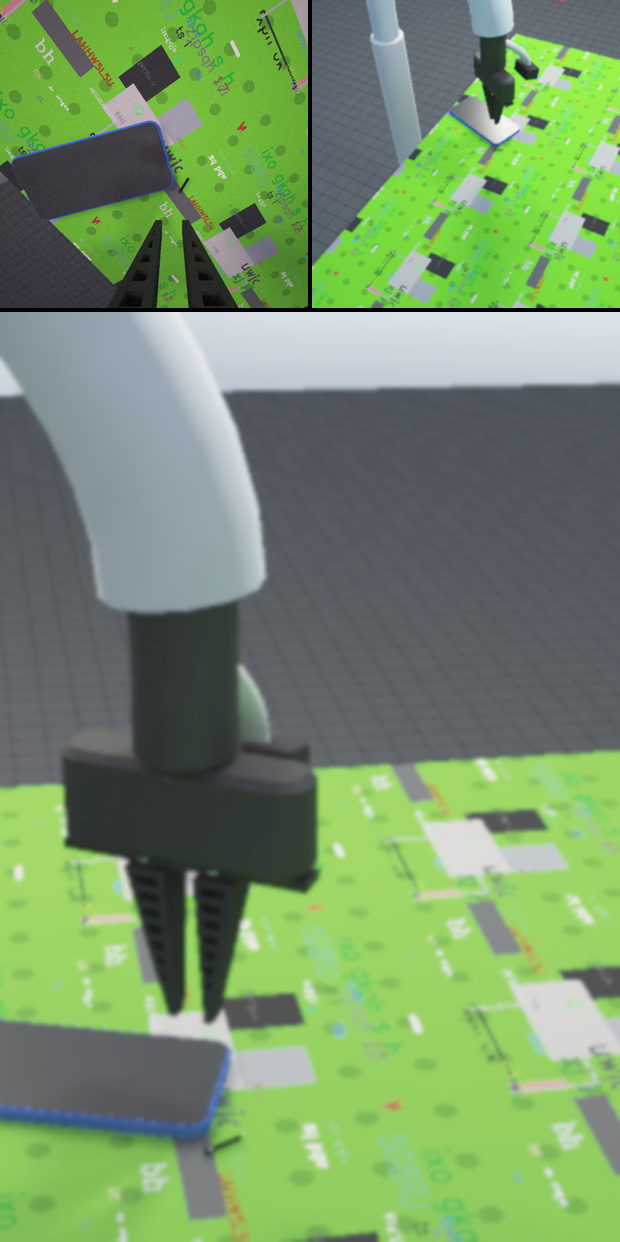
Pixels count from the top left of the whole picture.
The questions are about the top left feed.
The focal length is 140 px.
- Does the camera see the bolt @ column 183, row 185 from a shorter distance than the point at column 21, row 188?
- Yes.
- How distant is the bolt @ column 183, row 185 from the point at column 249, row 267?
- 15.5 centimeters.
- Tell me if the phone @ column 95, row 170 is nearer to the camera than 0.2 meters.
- Yes.
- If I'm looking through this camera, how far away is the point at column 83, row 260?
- 106.7 centimeters.
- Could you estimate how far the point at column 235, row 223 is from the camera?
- 16.7 centimeters.
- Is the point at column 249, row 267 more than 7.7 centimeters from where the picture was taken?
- Yes.
